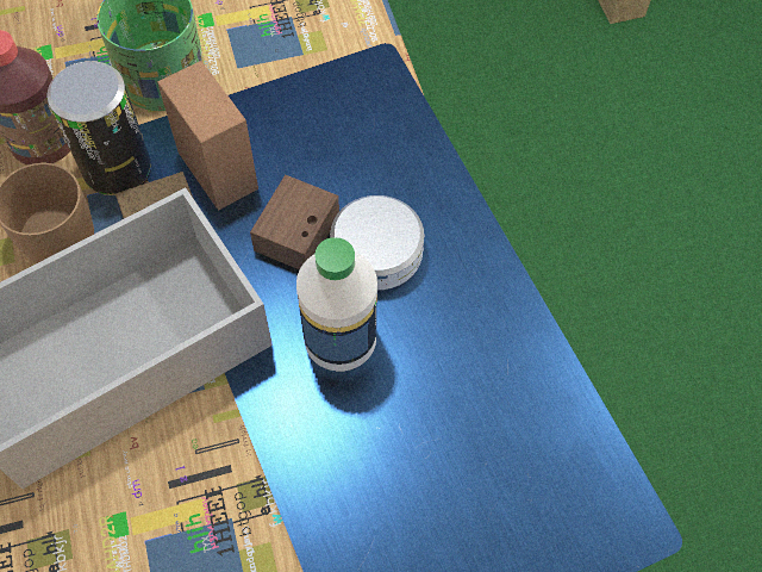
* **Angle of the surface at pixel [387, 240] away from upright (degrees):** 90
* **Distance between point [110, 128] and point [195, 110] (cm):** 7.6
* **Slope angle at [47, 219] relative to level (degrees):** 0
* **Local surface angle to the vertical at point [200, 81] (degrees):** 90
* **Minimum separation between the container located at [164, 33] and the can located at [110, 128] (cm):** 4.3
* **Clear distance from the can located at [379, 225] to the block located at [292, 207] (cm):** 0.7
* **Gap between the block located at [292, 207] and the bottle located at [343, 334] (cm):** 4.1
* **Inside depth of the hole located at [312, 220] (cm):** 0.8
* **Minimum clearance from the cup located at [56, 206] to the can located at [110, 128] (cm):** 1.7
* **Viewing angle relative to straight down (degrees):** 28
